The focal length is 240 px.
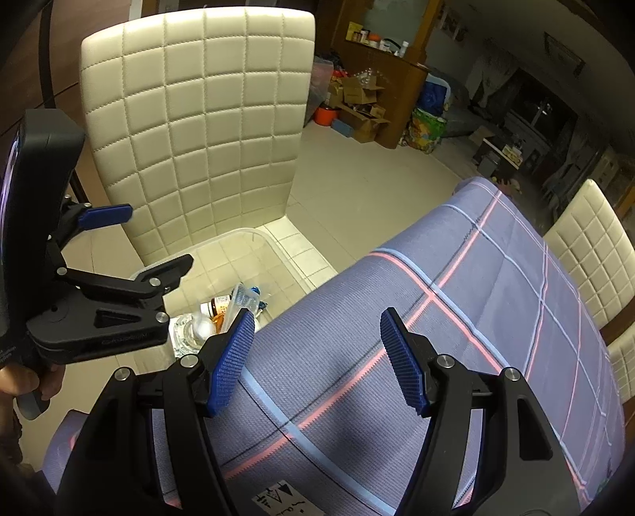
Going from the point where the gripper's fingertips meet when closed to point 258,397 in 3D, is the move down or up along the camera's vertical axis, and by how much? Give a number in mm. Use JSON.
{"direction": "down", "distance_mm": 52}

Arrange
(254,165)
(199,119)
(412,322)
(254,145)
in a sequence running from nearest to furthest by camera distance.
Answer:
(412,322), (199,119), (254,145), (254,165)

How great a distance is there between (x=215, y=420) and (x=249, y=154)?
1.403ft

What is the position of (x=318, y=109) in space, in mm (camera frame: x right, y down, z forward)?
(10, -1329, 1963)

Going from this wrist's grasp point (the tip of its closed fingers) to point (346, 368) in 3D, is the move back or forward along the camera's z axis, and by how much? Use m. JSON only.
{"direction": "forward", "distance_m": 0.024}

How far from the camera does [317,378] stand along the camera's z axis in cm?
14.5

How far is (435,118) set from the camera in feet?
6.435

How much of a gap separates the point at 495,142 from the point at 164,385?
3.696 metres

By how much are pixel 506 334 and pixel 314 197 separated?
1336mm

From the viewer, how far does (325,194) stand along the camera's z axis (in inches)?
57.96

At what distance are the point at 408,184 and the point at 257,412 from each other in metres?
1.928

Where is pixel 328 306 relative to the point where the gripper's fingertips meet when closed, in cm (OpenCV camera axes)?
(0.8, 0.3, 5.4)

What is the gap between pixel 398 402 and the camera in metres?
0.143

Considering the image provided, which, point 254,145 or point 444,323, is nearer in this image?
point 444,323

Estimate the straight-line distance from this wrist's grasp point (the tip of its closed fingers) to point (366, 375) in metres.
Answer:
0.062

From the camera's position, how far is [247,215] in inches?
21.72

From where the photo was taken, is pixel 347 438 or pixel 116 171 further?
pixel 116 171

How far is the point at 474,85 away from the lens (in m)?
3.622

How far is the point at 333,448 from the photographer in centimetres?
11.8

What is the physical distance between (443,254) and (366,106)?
6.857 feet

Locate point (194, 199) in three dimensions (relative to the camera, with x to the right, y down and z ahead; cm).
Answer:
(-23.3, -10.5, 41.8)

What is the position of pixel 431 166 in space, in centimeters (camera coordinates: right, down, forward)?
(112.5, -86.8, 210.6)

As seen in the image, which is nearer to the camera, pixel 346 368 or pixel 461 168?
pixel 346 368

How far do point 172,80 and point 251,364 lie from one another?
372 millimetres

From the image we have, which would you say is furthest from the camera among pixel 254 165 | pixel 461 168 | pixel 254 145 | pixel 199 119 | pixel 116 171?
pixel 461 168

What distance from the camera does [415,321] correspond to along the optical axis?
0.185 metres

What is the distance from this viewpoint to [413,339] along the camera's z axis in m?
0.089
